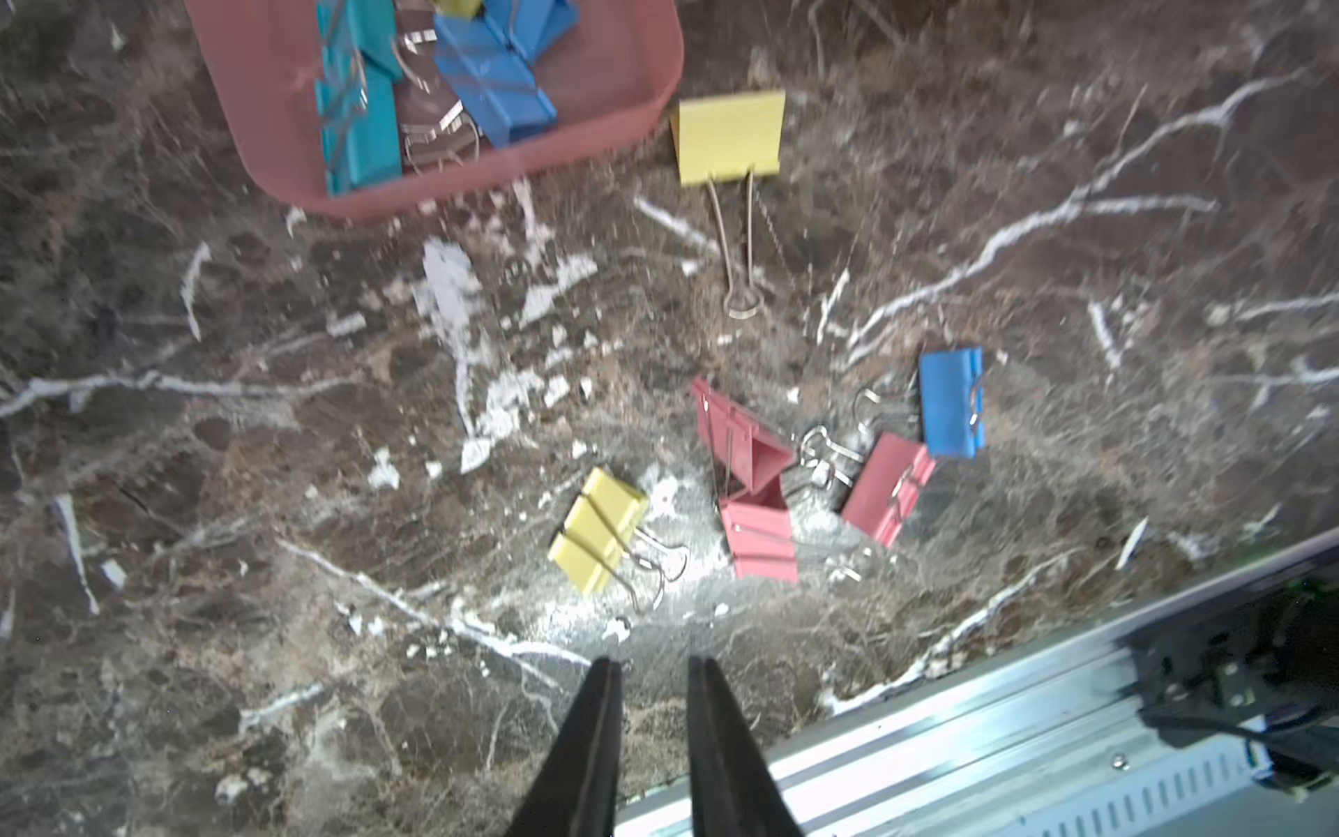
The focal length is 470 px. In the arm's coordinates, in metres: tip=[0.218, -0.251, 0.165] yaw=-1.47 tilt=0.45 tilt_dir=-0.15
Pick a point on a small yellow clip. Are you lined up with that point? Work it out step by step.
Small yellow clip: at (598, 528)
Going straight down, the gripper lands at: (621, 513)
Error right in the image ≈ -0.012 m
Error up in the image ≈ -0.008 m
Image right, in the arm's axes = (cos(yaw), sin(yaw)) = (cos(-1.47), sin(-1.47)) = (0.101, -0.995)
Image up, in the arm's axes = (-sin(yaw), cos(yaw)) = (0.995, 0.101)
Move = error right × image right + error up × image up = -0.012 × (0.101, -0.995) + (-0.008) × (0.995, 0.101) = (-0.009, 0.011) m
Goal = tip + move = (0.218, -0.251) + (-0.009, 0.011) = (0.209, -0.240) m
Length of the move = √((-0.009)² + 0.011²) = 0.014 m
Lined up (within 0.02 m)? 0.014 < 0.02, so yes
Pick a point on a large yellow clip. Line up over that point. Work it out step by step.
Large yellow clip: at (731, 137)
Going straight down, the gripper lands at: (621, 513)
Error right in the image ≈ 0.052 m
Error up in the image ≈ 0.171 m
Image right, in the arm's axes = (cos(yaw), sin(yaw)) = (cos(-1.47), sin(-1.47)) = (0.101, -0.995)
Image up, in the arm's axes = (-sin(yaw), cos(yaw)) = (0.995, 0.101)
Move = error right × image right + error up × image up = 0.052 × (0.101, -0.995) + 0.171 × (0.995, 0.101) = (0.175, -0.034) m
Goal = tip + move = (0.218, -0.251) + (0.175, -0.034) = (0.393, -0.285) m
Length of the move = √(0.175² + (-0.034)²) = 0.178 m
Lined up before the move (within 0.02 m)? 0.178 ≥ 0.02, so no
